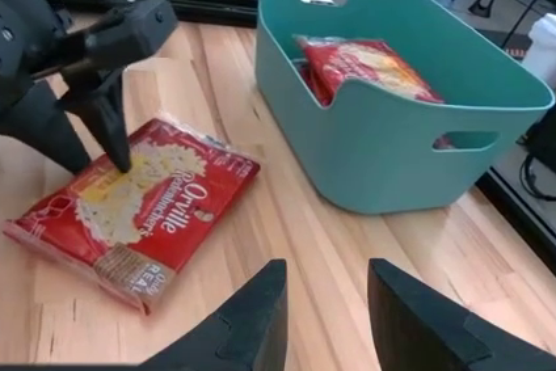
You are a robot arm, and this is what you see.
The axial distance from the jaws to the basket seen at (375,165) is 8 inches.
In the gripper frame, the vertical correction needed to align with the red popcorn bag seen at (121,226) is 2 inches down.
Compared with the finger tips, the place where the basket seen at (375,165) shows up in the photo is higher.
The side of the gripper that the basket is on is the right.
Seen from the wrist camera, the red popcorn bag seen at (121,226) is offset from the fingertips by 5 inches left.
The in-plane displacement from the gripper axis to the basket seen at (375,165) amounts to 2 inches right and 1 inch down.
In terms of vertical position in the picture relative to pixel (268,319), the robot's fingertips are further up.
